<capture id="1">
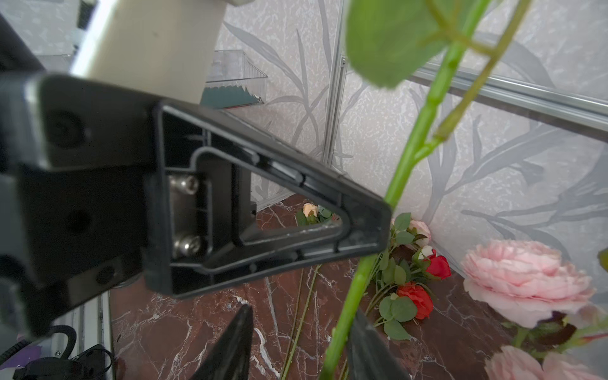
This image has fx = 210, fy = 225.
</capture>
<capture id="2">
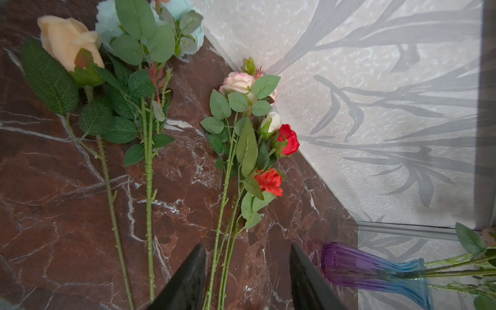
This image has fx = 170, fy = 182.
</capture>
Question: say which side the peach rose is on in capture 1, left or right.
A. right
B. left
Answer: A

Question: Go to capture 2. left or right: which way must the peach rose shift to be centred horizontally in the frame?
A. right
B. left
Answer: A

